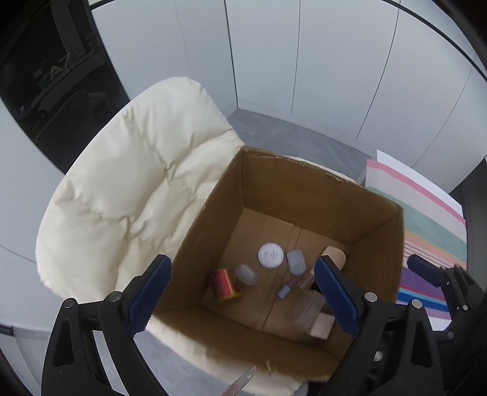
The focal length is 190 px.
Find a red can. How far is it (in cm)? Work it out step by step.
Location: (224, 283)
Edge pixels: (211, 288), (236, 279)
Size in the image = sqrt((236 - 211)^2 + (288 - 279)^2) = 27 px
Actual size ≈ 5.2 cm
Depth = focal length * actual size / size in the image = 190 * 5.2 / 27 = 36.6 cm
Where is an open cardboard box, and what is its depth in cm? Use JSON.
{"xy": [304, 188], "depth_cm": 30.9}
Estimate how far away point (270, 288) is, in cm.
38.1
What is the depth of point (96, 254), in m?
0.236
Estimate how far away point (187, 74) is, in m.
0.737
